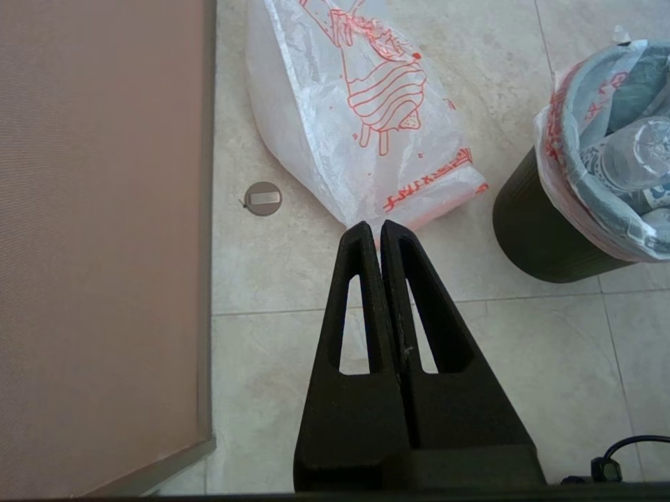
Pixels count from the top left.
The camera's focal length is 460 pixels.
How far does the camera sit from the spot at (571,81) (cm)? 47.2 cm
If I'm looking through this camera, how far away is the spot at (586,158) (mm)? 496 mm
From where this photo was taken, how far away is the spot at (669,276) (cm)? 71.8 cm
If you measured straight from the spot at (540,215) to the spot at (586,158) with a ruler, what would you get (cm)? 9.3 cm
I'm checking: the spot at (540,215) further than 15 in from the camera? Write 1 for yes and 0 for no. 1
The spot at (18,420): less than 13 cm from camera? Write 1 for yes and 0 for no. 0
